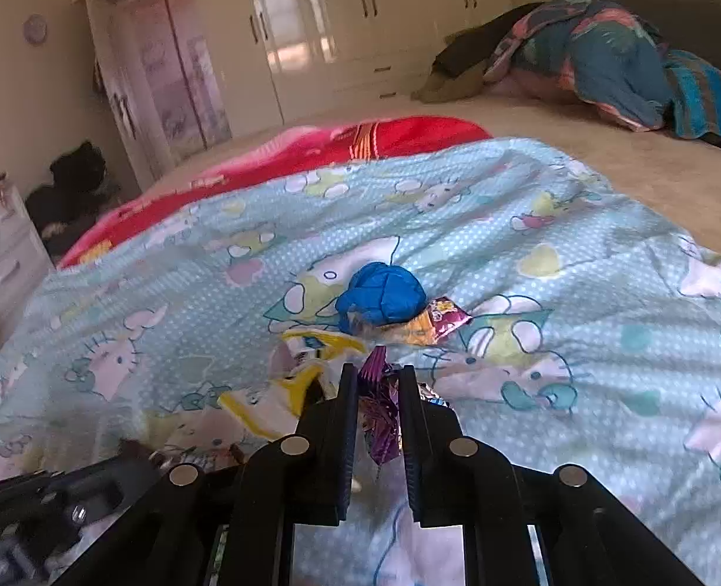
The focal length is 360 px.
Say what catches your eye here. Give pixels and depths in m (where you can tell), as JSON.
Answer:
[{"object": "blue bag", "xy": [381, 296], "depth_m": 0.264}, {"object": "purple wrapper", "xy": [381, 419], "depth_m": 0.130}, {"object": "white-yellow wrapper", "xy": [287, 396]}, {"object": "red blanket", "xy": [322, 148]}, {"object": "orange-pink wrapper", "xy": [437, 321], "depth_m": 0.242}]

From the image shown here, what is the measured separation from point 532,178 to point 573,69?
59.0cm

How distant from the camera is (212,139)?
3.114 m

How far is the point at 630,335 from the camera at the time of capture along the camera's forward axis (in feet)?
0.608

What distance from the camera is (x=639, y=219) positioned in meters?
0.267

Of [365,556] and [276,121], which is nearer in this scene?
[365,556]

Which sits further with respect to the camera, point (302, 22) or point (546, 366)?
point (302, 22)

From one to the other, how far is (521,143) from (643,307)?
35.6cm

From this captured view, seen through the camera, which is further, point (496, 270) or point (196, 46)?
point (196, 46)

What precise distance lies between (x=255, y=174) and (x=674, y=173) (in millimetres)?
816

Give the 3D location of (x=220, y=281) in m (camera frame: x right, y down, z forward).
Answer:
(-0.125, -0.010, 0.305)

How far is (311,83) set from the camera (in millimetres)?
2349

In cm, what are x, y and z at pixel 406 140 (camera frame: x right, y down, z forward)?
(8.0, -27.3, 60.2)

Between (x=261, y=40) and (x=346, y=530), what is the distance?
9.319 ft

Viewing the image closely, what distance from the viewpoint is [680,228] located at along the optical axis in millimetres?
234

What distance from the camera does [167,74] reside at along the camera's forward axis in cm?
265.0

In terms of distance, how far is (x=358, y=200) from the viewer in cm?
45.5

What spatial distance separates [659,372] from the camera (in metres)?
0.160
